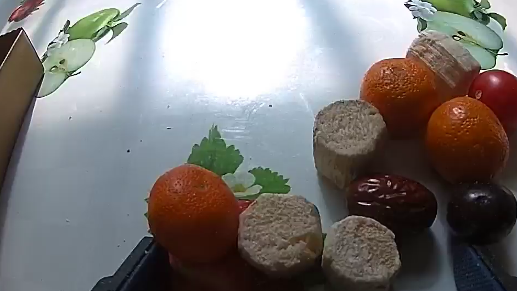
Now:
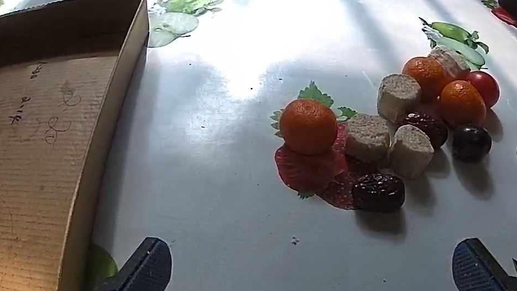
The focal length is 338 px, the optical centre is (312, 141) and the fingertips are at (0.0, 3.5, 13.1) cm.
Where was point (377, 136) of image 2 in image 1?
[290, 245]
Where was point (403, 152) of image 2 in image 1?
[337, 276]
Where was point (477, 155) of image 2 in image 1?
[492, 237]
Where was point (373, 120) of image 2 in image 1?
[288, 209]
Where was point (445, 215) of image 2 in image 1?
out of view
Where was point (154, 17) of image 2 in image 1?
[54, 51]
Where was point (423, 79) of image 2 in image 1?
[394, 103]
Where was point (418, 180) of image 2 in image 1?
out of view
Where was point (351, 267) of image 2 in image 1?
out of view
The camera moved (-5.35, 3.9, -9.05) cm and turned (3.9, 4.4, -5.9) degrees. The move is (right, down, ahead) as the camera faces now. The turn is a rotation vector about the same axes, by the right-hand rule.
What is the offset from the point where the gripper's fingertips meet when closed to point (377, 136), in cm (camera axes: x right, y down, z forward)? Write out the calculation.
Match in image 1: (290, 245)
Lens distortion: small
Corrected for the turn = (290, 245) rotated by (-3.9, -4.4, 5.9) degrees = (251, 268)
Parallax in y = 268 - 136 = 132 px
Pixels from centre = 268 - 141 = 127 px
Depth = (focal length · move down - pixels from centre · move ahead) / parallax = (338 · 3.9 - 127 · (-9.05)) / 132 = (1318.2 - (-1149.35)) / 132 = 2467.55 / 132 = 18.7 cm
Right of the camera = (x - centre x) · depth / focal length = (377 - 312) · 18.7 / 338 = 3.6 cm
Down from the camera = (y - centre y) · depth / focal length = (136 - 141) · 18.7 / 338 = -0.3 cm
From the fingertips = (right, down, depth) - fingertips = (3.6, -0.3, 18.7) - (0.0, 3.5, 13.1) = (3.6, -3.8, 5.6) cm
If I closed now, would that point be between the fingertips? no
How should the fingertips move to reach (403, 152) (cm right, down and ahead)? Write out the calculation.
Match in image 1: (337, 276)
Lens distortion: small
Corrected for the turn = (337, 276) rotated by (-3.9, -4.4, 5.9) degrees = (296, 304)
Parallax in y = 304 - 152 = 152 px
Pixels from centre = 304 - 141 = 163 px
Depth = (focal length · move down - pixels from centre · move ahead) / parallax = (338 · 3.9 - 163 · (-9.05)) / 152 = (1318.2 - (-1475.15)) / 152 = 2793.35 / 152 = 18.4 cm
Right of the camera = (x - centre x) · depth / focal length = (403 - 312) · 18.4 / 338 = 5.0 cm
Down from the camera = (y - centre y) · depth / focal length = (152 - 141) · 18.4 / 338 = 0.6 cm
From the fingertips = (right, down, depth) - fingertips = (5.0, 0.6, 18.4) - (0.0, 3.5, 13.1) = (5.0, -2.9, 5.3) cm
If I closed now, would that point be between the fingertips? no
